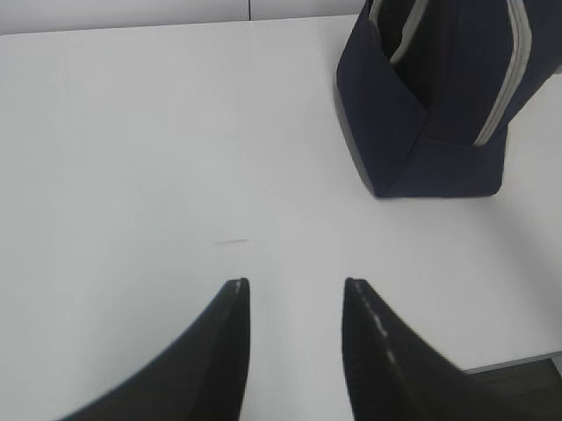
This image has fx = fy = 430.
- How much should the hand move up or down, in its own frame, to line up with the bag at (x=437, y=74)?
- You'd move 4.1cm up.
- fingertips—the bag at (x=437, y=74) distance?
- Looks like 30.4cm.
